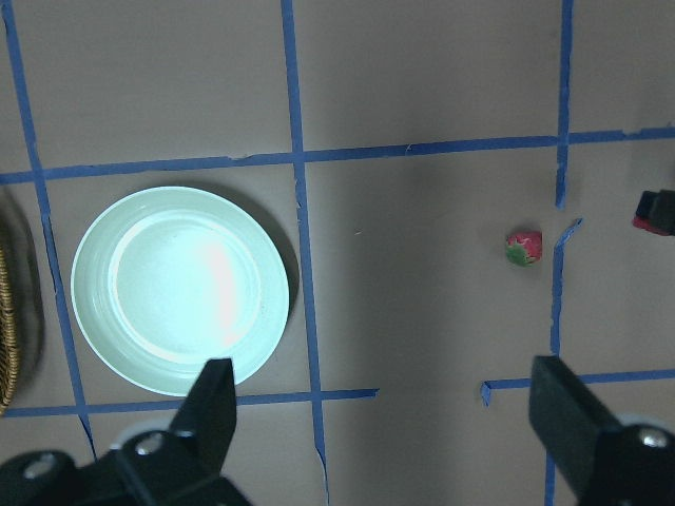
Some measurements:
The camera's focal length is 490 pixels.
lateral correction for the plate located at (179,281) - left 6.9 inches
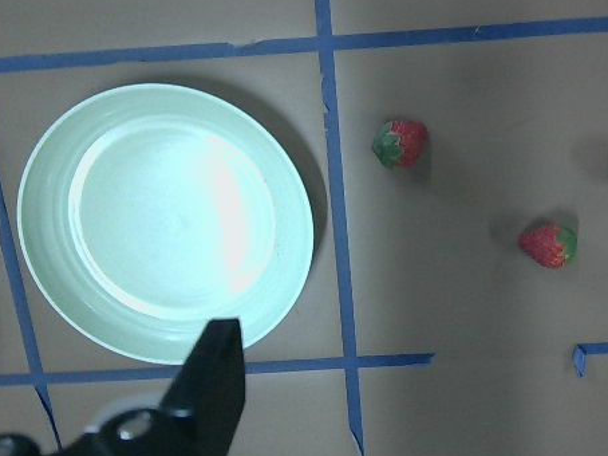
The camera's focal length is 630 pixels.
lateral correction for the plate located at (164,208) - left 6.8 inches
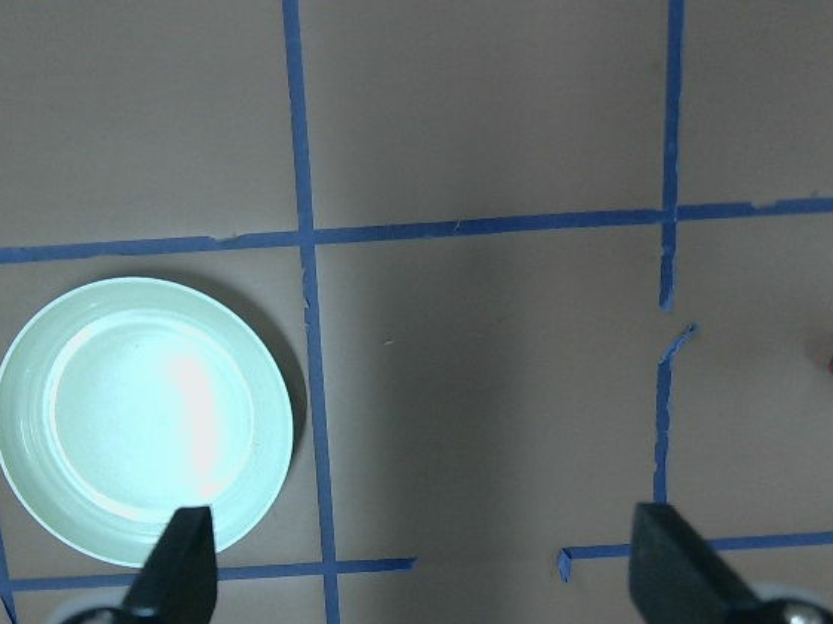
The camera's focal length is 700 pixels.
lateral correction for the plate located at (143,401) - left 6.9 inches
